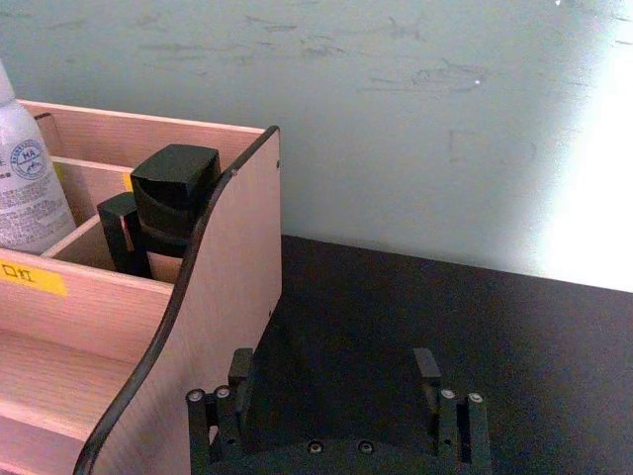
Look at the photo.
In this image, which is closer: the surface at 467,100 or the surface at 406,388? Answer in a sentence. Measured from the camera, the closer of the surface at 467,100 and the surface at 406,388 is the surface at 406,388.
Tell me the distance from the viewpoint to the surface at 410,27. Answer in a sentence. The surface at 410,27 has a depth from the camera of 27.3 cm.
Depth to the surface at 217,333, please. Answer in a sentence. The picture puts the surface at 217,333 at a depth of 19.7 cm.
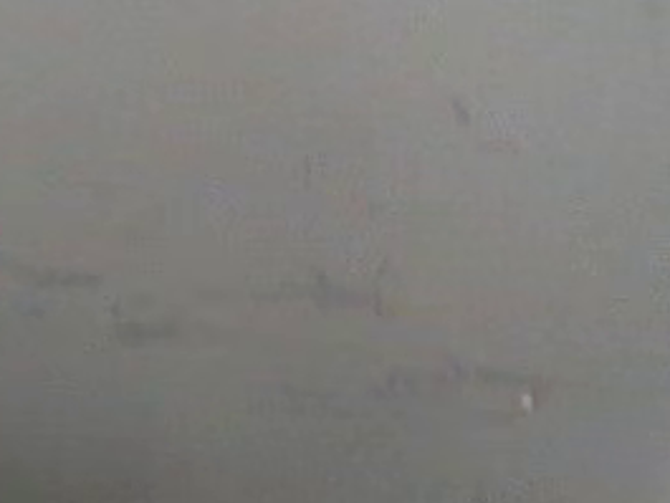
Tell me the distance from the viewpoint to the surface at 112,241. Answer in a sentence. The surface at 112,241 has a depth from the camera of 30.8 cm.
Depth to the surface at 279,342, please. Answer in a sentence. The picture puts the surface at 279,342 at a depth of 31.6 cm.
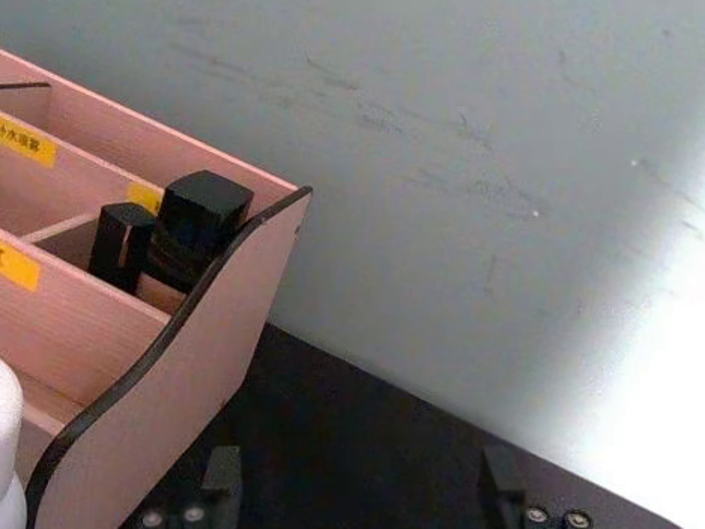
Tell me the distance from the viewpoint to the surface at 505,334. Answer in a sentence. The surface at 505,334 has a depth from the camera of 41.7 cm.
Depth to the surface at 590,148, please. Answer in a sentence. The picture puts the surface at 590,148 at a depth of 36.5 cm.
